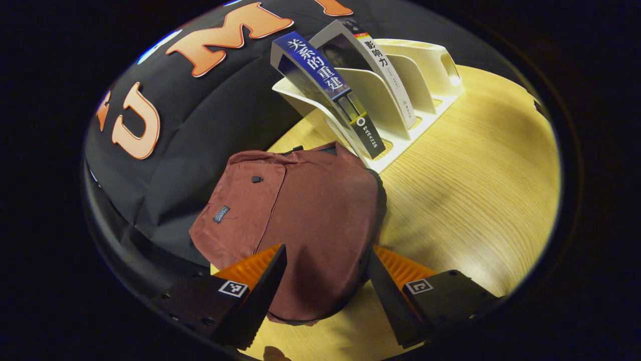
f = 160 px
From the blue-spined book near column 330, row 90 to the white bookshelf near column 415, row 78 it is 15cm.
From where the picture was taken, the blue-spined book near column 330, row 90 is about 16cm away.
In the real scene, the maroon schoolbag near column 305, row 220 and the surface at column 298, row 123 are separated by 47cm, point to point.
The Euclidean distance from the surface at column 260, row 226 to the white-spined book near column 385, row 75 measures 33cm.
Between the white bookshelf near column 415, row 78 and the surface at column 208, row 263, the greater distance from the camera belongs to the surface at column 208, row 263.
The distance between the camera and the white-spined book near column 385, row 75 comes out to 16cm.
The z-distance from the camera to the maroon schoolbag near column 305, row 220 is 20cm.
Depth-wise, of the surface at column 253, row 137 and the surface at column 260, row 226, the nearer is the surface at column 260, row 226.
